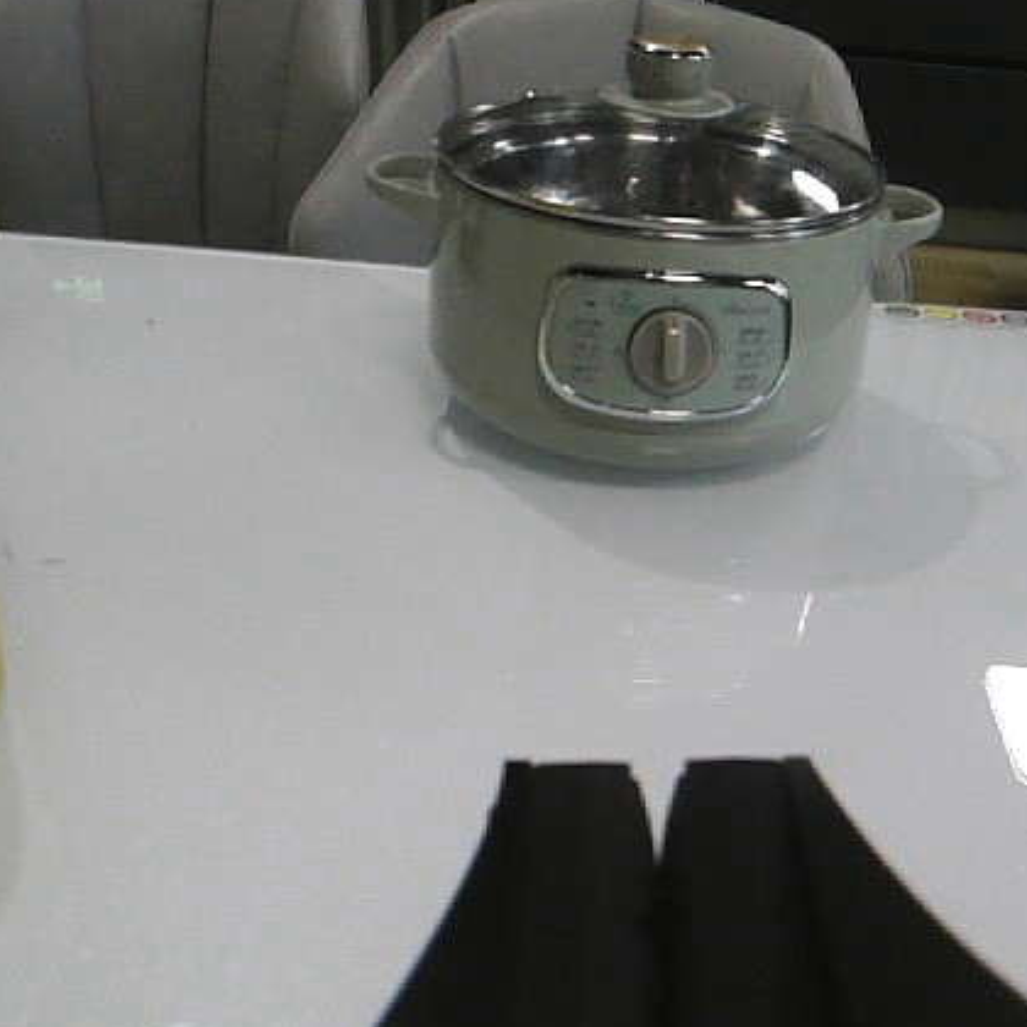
Operator: Looking at the electric pot at column 661, row 248, how wide is it?
Options: 25.4 cm | 12.1 cm
Robot: 25.4 cm
